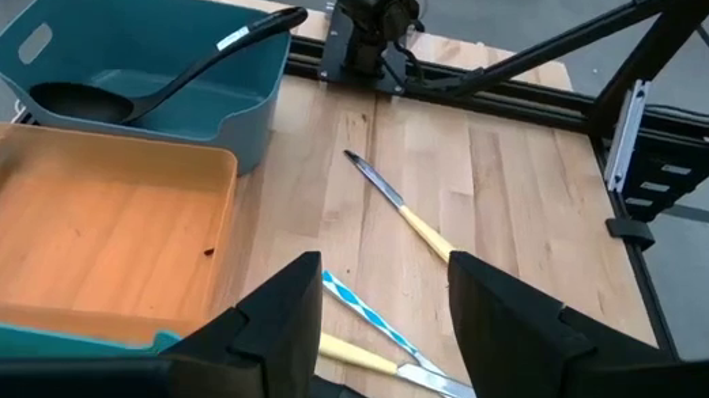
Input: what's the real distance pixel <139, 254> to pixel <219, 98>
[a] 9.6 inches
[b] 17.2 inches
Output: [a] 9.6 inches
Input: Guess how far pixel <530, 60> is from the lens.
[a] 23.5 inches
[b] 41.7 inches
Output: [a] 23.5 inches
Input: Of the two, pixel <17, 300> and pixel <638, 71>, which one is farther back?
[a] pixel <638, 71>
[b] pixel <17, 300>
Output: [a] pixel <638, 71>
